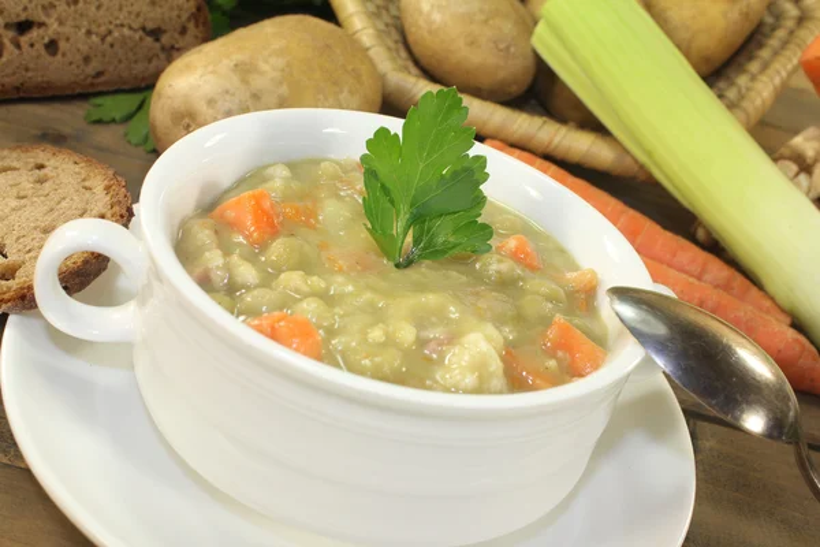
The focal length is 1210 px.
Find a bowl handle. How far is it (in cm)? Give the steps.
Position in the image: (79, 311)
Edge pixels: (89, 219), (89, 339)
Span in pixels = 339 - 219 = 120 px
Real span ≈ 2.7 cm
Distance = focal length · real span / span in pixels = 1210 · 2.7 / 120 = 27.2 cm
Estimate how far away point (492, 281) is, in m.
0.307
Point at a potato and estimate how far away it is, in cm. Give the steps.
Position in the image: (263, 75)
Edge pixels: (153, 97), (366, 56)
Span in pixels = √((366 - 153)² + (97 - 56)²) = 217 px
Real span ≈ 7.8 cm
Distance = focal length · real span / span in pixels = 1210 · 7.8 / 217 = 43.5 cm
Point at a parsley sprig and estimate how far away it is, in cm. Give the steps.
Position in the image: (427, 185)
Edge pixels: (422, 259), (432, 92)
Span in pixels = √((432 - 422)² + (259 - 92)²) = 167 px
Real span ≈ 4.2 cm
Distance = focal length · real span / span in pixels = 1210 · 4.2 / 167 = 30.4 cm
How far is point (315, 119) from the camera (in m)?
0.332
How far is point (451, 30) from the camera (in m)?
0.483
